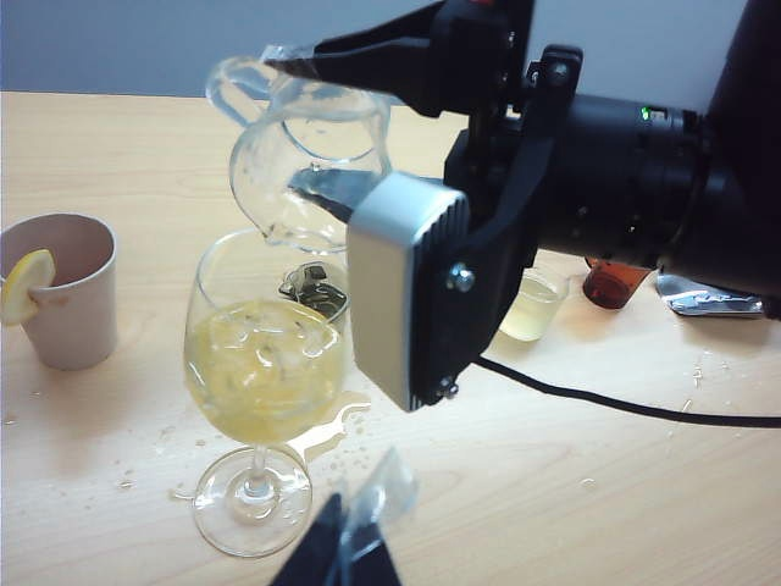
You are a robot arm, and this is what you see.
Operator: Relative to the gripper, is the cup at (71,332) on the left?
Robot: Yes
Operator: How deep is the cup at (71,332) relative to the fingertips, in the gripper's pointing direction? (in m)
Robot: Still 0.25 m.
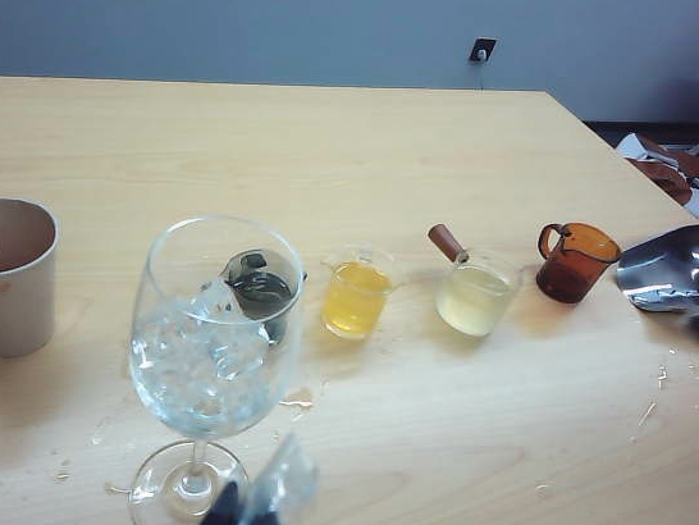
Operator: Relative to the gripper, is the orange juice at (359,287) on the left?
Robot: No
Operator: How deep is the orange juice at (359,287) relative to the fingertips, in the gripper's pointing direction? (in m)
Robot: Still 0.35 m.
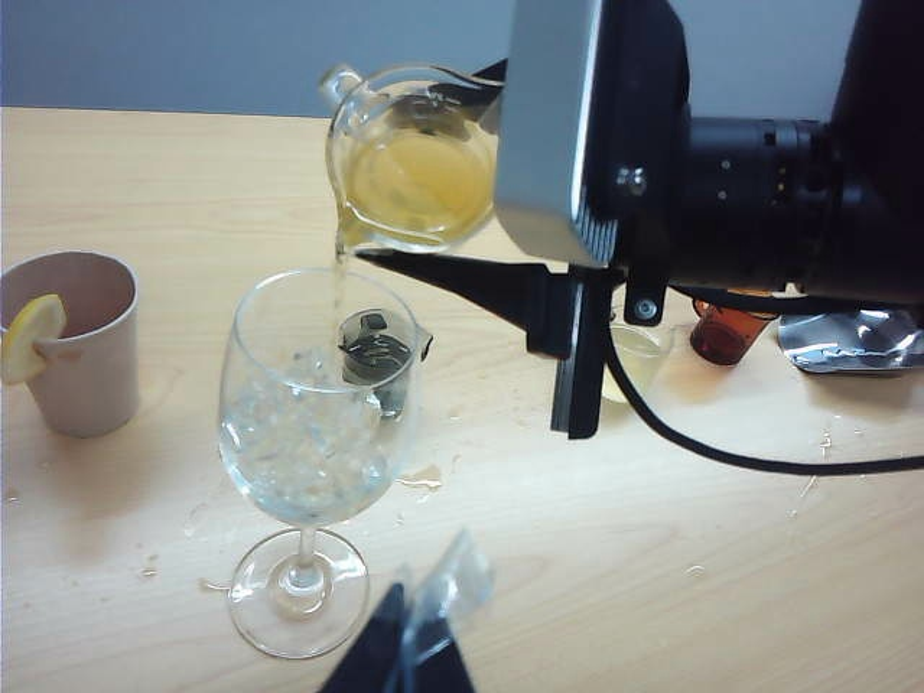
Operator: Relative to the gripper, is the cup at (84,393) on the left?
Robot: Yes
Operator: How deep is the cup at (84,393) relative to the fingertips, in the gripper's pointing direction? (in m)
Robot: Still 0.25 m.
